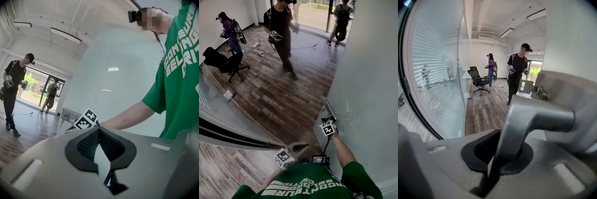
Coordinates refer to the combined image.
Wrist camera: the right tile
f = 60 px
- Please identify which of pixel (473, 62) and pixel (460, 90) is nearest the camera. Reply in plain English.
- Comparing pixel (473, 62) with pixel (460, 90), the nearer to the camera is pixel (460, 90).
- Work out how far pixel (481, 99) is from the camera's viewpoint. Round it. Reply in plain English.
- Pixel (481, 99) has a depth from the camera of 1.8 m.
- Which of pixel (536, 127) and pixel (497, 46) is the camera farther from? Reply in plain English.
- Between pixel (536, 127) and pixel (497, 46), the more distant from the lens is pixel (497, 46).
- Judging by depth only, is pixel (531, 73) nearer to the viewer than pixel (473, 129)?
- no
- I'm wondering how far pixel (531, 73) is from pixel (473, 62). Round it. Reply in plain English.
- The actual distance between pixel (473, 62) and pixel (531, 73) is close to 3.9 m.
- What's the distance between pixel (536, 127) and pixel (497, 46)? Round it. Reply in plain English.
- Measured point to point, pixel (536, 127) and pixel (497, 46) are 5.1 m apart.
